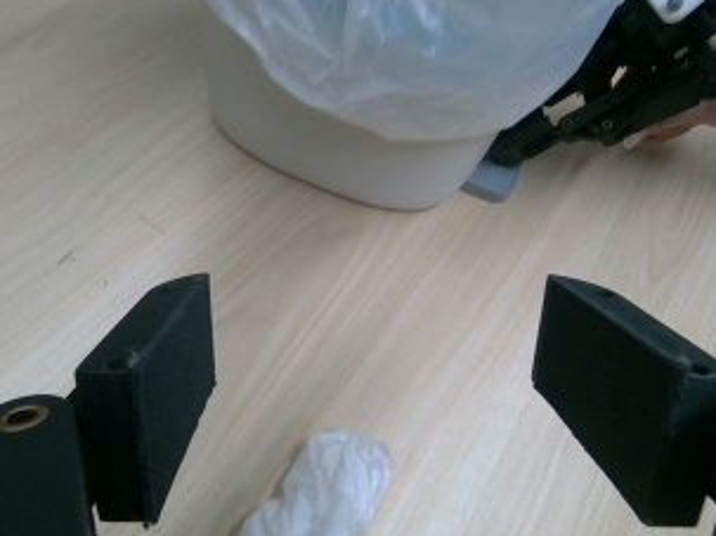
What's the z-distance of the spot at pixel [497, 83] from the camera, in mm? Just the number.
212
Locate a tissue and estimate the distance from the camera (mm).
[327, 497], 212 millimeters
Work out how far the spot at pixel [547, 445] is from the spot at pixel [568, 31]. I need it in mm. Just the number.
191
